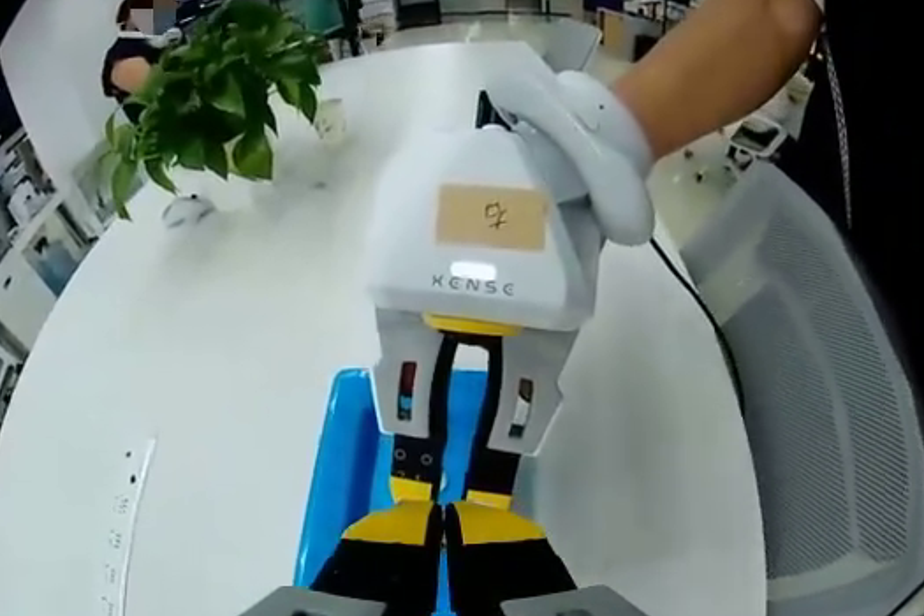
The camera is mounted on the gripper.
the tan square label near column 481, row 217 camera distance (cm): 8.4
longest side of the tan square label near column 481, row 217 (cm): 2.5
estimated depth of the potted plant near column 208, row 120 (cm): 34.6
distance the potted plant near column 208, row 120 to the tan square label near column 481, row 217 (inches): 18.5
